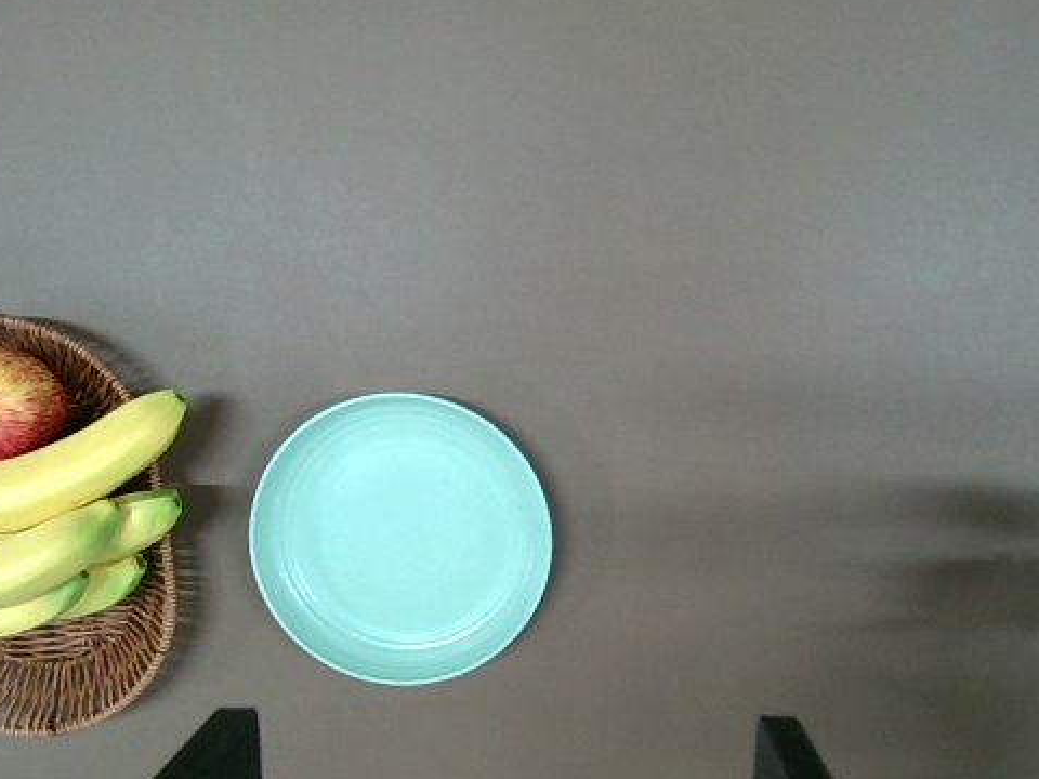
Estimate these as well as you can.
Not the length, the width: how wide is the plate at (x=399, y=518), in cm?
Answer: 19.8 cm.
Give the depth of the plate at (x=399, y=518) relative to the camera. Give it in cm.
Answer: 56.7 cm.
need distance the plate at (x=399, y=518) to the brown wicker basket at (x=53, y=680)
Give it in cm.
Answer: 26.5 cm.
